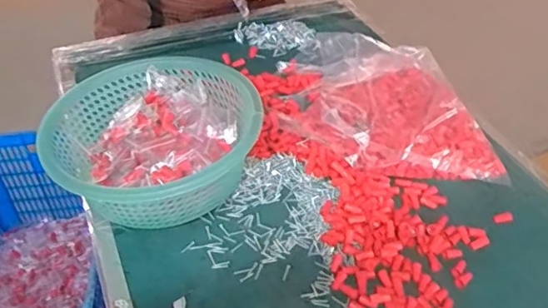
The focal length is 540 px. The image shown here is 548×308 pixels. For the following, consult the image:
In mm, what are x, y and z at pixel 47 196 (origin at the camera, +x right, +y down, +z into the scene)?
(-719, 134, 1730)

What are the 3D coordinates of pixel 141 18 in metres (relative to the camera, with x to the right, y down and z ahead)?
(-0.295, -0.301, 1.209)

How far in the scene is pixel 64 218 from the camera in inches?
69.78

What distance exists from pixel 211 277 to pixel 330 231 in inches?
6.21

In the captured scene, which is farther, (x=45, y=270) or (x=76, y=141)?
(x=45, y=270)

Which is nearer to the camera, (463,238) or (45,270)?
(463,238)

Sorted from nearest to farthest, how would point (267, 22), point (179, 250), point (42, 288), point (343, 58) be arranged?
point (179, 250)
point (343, 58)
point (267, 22)
point (42, 288)

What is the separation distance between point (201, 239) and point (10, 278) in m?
1.092

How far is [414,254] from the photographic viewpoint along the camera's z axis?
2.166ft

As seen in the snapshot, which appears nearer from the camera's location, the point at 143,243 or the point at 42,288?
the point at 143,243

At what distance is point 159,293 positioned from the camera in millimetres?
623

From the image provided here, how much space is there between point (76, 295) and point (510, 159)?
1.177 meters

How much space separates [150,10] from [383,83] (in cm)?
58.2

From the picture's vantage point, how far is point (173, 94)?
81.0 centimetres

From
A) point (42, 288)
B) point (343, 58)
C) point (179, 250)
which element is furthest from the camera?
point (42, 288)

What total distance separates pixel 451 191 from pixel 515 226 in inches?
3.62

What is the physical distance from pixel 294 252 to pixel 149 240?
182mm

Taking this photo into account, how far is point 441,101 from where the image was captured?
838 millimetres

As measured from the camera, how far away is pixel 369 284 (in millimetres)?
629

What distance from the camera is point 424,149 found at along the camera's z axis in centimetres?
74.2

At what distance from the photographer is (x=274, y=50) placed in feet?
3.387

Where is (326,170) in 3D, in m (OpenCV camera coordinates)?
(0.074, 0.023, 0.759)

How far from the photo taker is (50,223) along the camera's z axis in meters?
1.734
